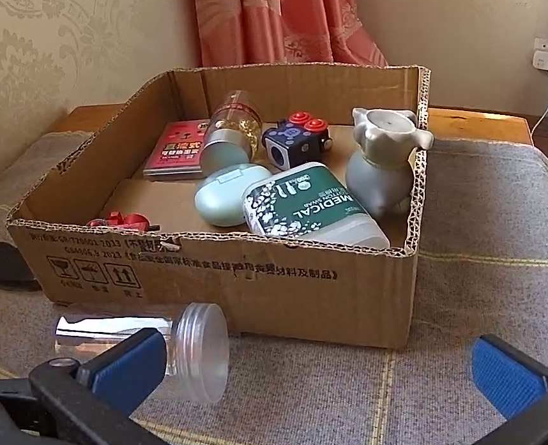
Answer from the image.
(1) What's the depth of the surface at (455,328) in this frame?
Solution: About 26.9 centimetres from the camera.
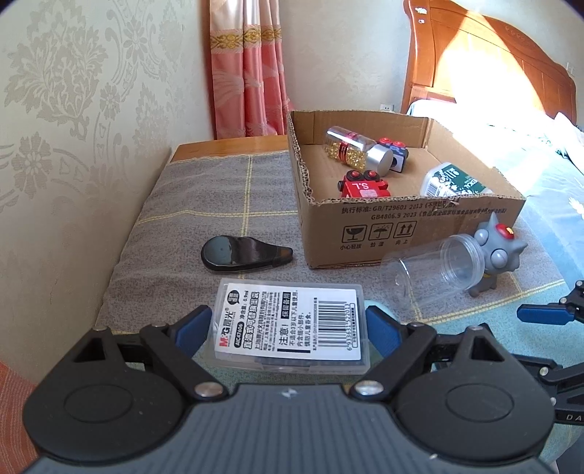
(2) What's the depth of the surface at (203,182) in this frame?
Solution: About 35.2 centimetres from the camera.
